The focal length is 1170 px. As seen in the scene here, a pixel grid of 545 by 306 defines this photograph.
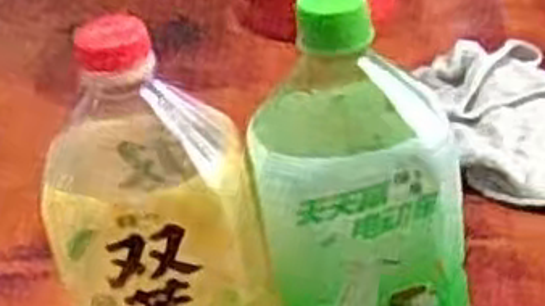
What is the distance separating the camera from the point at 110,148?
1.795 feet

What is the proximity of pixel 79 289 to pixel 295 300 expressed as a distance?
93 millimetres

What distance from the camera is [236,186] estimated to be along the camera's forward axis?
502mm

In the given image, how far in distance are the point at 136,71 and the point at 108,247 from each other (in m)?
0.07

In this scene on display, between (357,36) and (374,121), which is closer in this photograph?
(357,36)

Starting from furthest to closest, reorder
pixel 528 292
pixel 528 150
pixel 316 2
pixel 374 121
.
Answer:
pixel 528 150
pixel 528 292
pixel 374 121
pixel 316 2

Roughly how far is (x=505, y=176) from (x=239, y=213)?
0.26 metres

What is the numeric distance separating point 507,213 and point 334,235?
8.95 inches

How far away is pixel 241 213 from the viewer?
0.50 meters

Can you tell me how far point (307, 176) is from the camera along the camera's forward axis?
0.49 meters

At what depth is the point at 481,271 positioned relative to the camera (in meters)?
0.66

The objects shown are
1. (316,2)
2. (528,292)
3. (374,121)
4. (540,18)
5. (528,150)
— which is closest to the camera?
(316,2)

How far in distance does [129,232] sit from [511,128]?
12.73 inches

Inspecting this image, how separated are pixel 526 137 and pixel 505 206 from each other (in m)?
0.05

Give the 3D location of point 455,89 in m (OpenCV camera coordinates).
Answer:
(0.120, -0.042, 0.764)

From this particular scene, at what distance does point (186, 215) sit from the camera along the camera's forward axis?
0.49 meters

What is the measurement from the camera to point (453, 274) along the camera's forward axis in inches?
20.95

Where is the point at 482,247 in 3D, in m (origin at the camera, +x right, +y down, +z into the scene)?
(0.122, 0.055, 0.671)

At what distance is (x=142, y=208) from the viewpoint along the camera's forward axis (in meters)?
0.49

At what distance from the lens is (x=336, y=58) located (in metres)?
0.49

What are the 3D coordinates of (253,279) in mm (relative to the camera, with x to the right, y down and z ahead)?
(-8, 56, 521)

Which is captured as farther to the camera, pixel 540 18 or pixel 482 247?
pixel 540 18

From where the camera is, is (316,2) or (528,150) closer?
(316,2)
